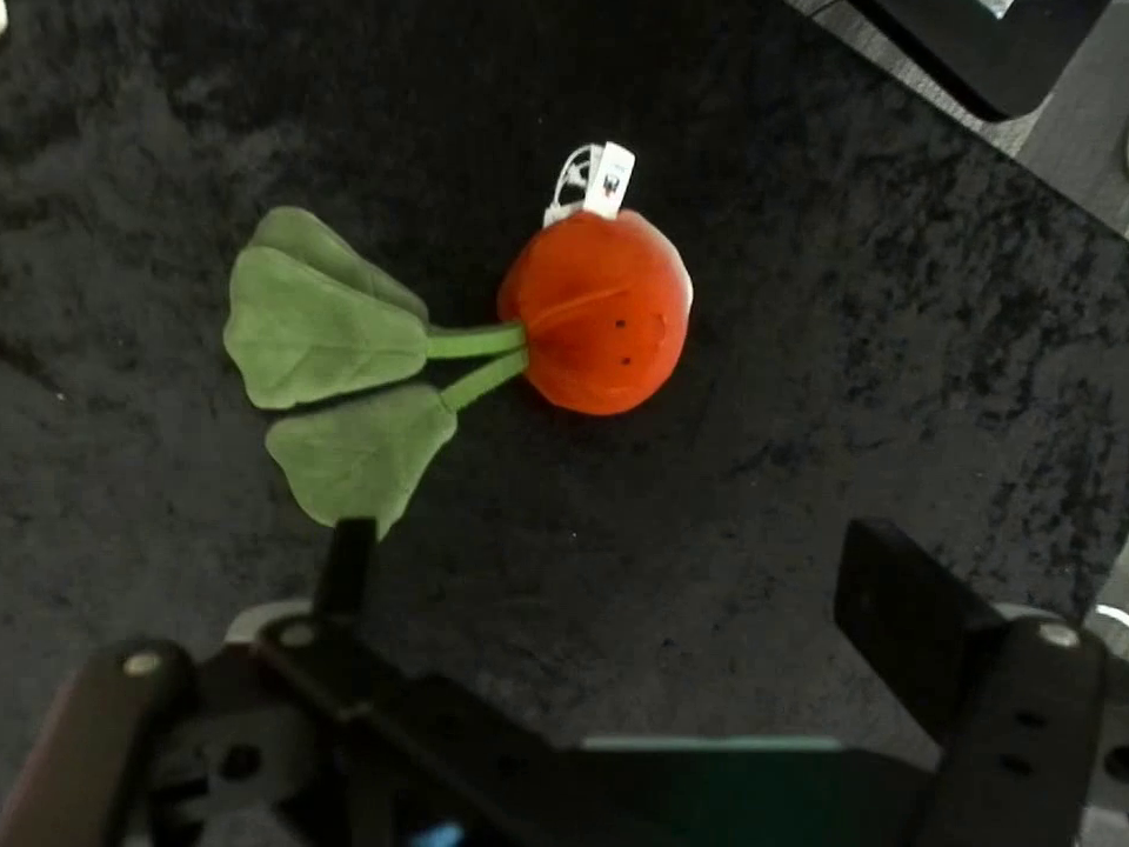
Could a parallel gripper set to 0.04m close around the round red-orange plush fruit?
Nope.
